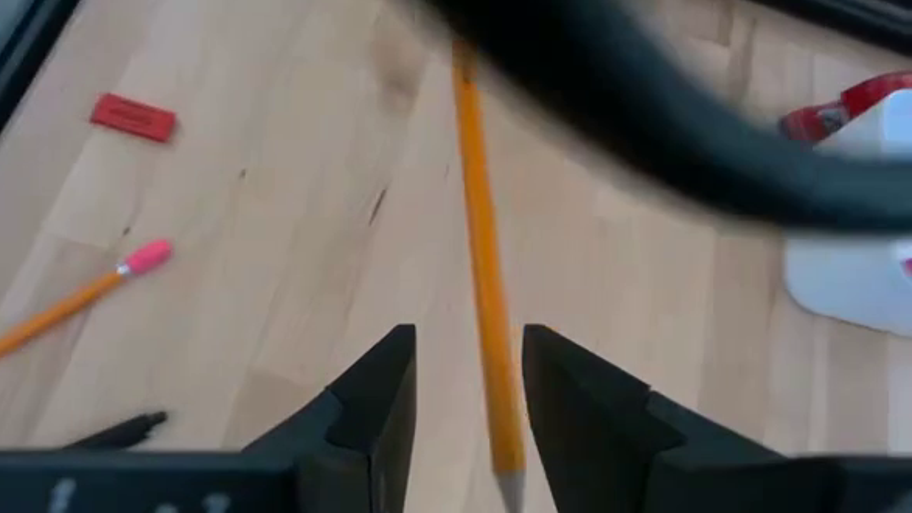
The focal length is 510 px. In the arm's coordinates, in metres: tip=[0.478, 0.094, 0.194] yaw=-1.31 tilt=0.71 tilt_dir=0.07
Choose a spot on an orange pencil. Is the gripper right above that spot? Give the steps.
Orange pencil: pixel (154, 254)
Spot straight below the gripper: (377, 409)
Offset right in the image ≈ -0.134 m
Offset up in the image ≈ 0.085 m
Image right, in the arm's axes = (cos(yaw), sin(yaw)) = (cos(-1.31), sin(-1.31)) = (0.258, -0.966)
Image up, in the arm's axes = (-sin(yaw), cos(yaw)) = (0.966, 0.258)
Move = offset right × image right + offset up × image up = -0.134 × (0.258, -0.966) + 0.085 × (0.966, 0.258) = (0.048, 0.151) m
Goal = tip + move = (0.478, 0.094) + (0.048, 0.151) = (0.526, 0.245) m
Distance to move = √(0.048² + 0.151²) = 0.158 m
Lined up (within 0.02 m)? 0.158 ≥ 0.02, so no
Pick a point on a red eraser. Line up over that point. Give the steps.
Red eraser: pixel (123, 114)
Spot straight below the gripper: (377, 409)
Offset right in the image ≈ -0.165 m
Offset up in the image ≈ 0.176 m
Image right, in the arm's axes = (cos(yaw), sin(yaw)) = (cos(-1.31), sin(-1.31)) = (0.258, -0.966)
Image up, in the arm's axes = (-sin(yaw), cos(yaw)) = (0.966, 0.258)
Move = offset right × image right + offset up × image up = -0.165 × (0.258, -0.966) + 0.176 × (0.966, 0.258) = (0.127, 0.205) m
Goal = tip + move = (0.478, 0.094) + (0.127, 0.205) = (0.605, 0.299) m
Distance to move = √(0.127² + 0.205²) = 0.241 m
Lined up already (within 0.02 m)? 0.241 ≥ 0.02, so no
